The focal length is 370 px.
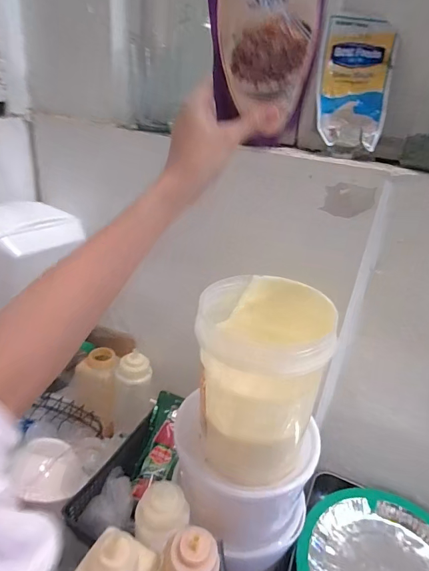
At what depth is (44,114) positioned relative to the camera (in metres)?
0.67

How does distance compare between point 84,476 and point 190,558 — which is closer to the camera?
point 190,558

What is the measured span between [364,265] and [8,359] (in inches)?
17.66

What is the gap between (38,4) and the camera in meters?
0.59

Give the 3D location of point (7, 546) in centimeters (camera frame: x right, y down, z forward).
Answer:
(-9.3, 11.7, 16.7)

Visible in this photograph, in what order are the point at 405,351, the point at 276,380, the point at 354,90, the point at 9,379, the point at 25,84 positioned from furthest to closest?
the point at 25,84, the point at 405,351, the point at 354,90, the point at 276,380, the point at 9,379

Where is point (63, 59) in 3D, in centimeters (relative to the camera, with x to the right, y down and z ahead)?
(-25.0, -37.4, 61.6)

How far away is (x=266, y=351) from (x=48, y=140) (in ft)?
1.88

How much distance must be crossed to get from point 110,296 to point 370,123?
1.376 feet

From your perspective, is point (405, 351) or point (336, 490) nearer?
point (405, 351)

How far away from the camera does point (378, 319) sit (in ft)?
1.82

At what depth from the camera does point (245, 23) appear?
0.29m

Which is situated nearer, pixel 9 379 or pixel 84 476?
pixel 9 379

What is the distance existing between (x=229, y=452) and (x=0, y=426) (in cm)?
34.1

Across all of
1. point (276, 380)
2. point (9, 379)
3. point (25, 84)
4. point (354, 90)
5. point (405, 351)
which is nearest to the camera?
point (9, 379)

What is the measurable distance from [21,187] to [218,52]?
0.55m

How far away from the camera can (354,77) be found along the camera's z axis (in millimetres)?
496

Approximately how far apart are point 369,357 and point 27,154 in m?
0.70

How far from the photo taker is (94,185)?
702 mm

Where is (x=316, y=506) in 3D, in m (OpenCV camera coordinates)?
(0.169, 0.368, 0.620)

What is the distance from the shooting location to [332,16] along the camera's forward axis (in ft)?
1.60

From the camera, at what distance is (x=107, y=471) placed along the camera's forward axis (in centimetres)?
64.4

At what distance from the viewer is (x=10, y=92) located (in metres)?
0.63
